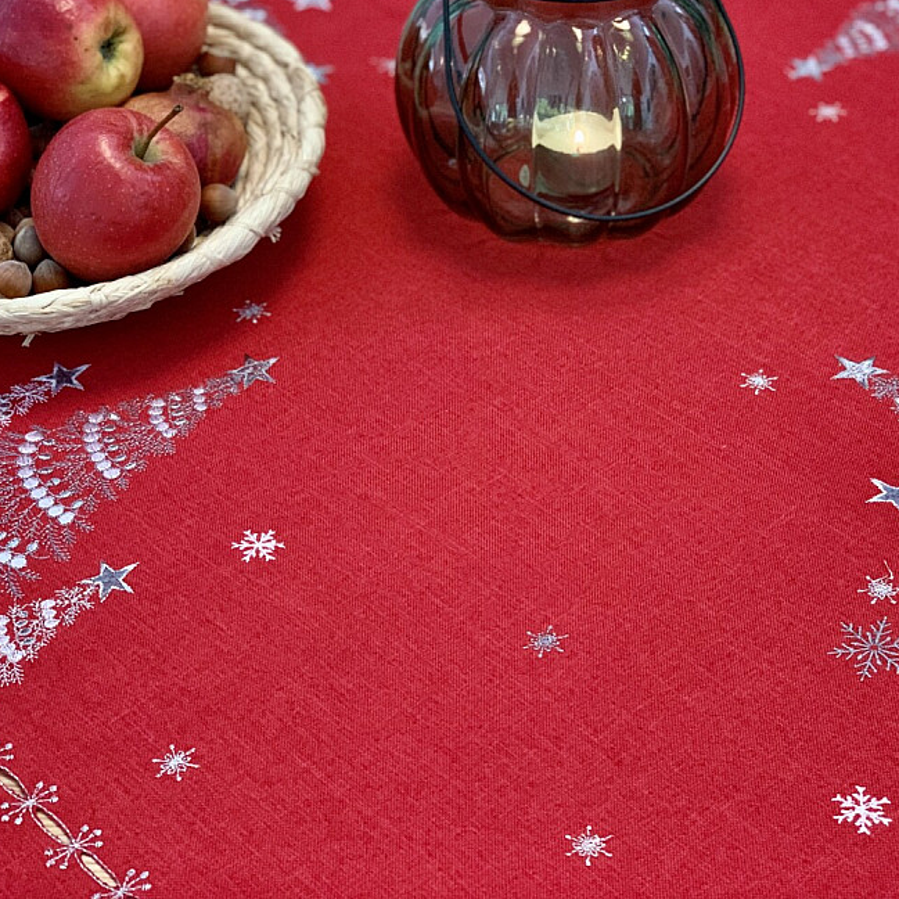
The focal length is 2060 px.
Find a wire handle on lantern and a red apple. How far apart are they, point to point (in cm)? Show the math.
Wire handle on lantern: at (450, 74), depth ~ 88.3 cm
Red apple: at (114, 194), depth ~ 85.7 cm
Difference in the image plane ~ 15.0 cm
Depth difference = 88.3 - 85.7 = 2.6 cm
Distance = sqrt(difference in the image plane**2 + depth difference**2) = sqrt(15.0**2 + 2.6**2) = 15.2 cm
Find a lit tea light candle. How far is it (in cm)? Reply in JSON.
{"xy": [576, 153], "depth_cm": 89.1}
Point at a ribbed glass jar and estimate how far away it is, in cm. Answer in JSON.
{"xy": [567, 65], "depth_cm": 87.7}
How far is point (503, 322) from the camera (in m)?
0.912
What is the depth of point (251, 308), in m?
0.929
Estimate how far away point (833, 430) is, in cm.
85.4
